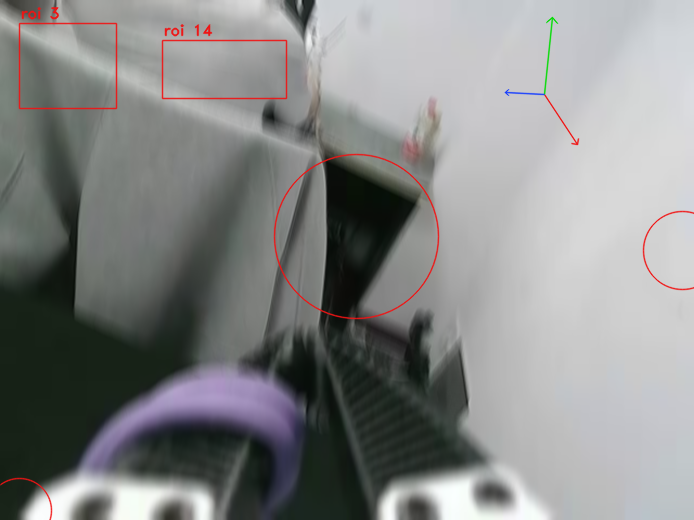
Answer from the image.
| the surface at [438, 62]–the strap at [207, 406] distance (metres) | 1.971 |
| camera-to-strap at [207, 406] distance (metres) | 0.091 |
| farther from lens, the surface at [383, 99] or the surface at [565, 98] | surface at [383, 99] |
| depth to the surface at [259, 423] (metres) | 0.093 |
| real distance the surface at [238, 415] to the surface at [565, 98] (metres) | 1.725 |
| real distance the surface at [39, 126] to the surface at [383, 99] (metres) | 1.549 |
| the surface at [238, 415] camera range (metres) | 0.092 |
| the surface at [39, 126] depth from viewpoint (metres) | 0.582 |
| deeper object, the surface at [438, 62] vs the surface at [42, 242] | surface at [438, 62] |
